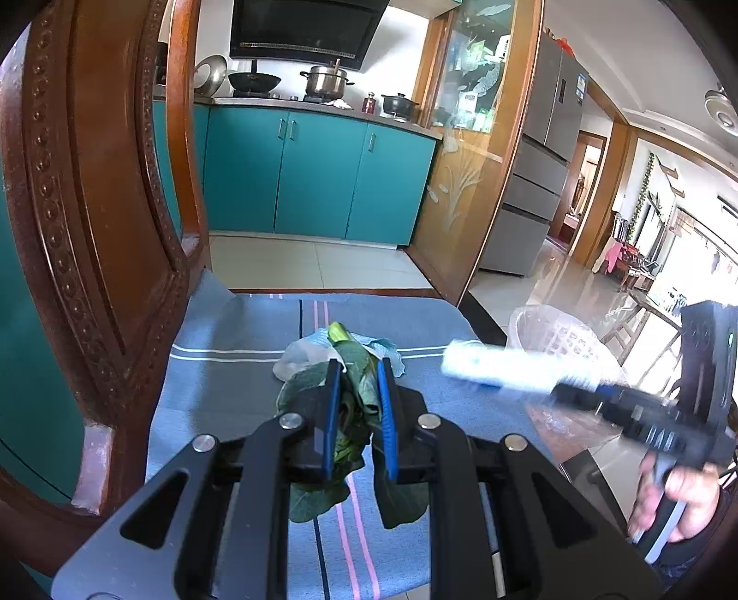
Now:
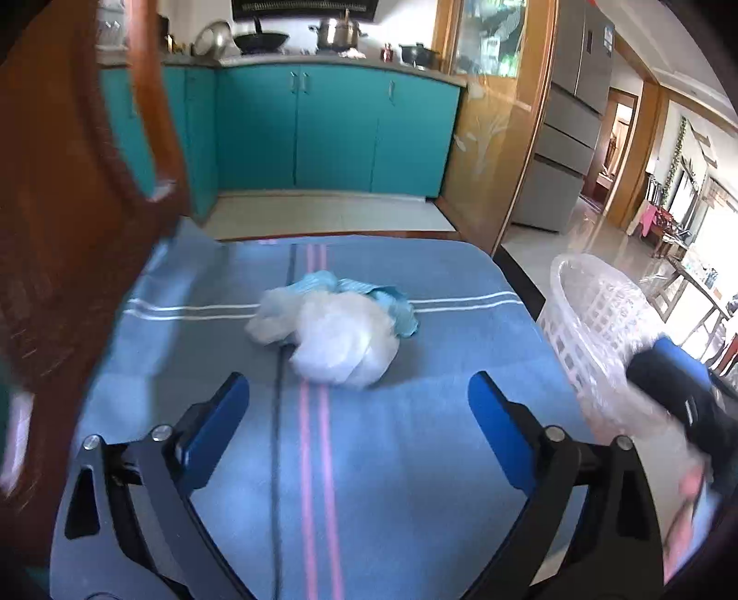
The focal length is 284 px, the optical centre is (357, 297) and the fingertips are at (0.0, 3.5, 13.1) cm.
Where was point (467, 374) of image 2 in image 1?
[445, 405]
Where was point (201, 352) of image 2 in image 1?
[235, 390]
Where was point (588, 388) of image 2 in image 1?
[540, 412]
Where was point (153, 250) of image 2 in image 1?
[188, 299]
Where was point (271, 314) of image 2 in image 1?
[294, 360]
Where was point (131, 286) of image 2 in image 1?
[178, 331]
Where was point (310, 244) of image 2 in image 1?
[314, 301]
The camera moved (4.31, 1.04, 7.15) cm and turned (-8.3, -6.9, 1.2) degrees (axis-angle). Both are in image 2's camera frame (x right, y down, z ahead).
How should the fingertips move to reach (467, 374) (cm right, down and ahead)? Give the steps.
In image 1: (445, 405)
Lens distortion: too large to triangulate
Depth by eye ≈ 22.5 cm
Right of the camera ≈ 9.4 cm
Down from the camera ≈ 6.6 cm
From the fingertips = (right, down, depth) - fingertips = (9.4, 6.6, 22.5) - (0.0, 3.5, 13.1) = (9.4, 3.1, 9.4) cm
Is that point where the fingertips would close? no
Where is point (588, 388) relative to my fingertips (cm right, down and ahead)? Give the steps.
In image 1: (540, 412)
Lens distortion: too large to triangulate
Depth by eye ≈ 19.1 cm
Right of the camera ≈ 21.8 cm
Down from the camera ≈ 8.6 cm
From the fingertips = (right, down, depth) - fingertips = (21.8, 8.6, 19.1) - (0.0, 3.5, 13.1) = (21.8, 5.1, 6.0) cm
Is that point where the fingertips would close? no
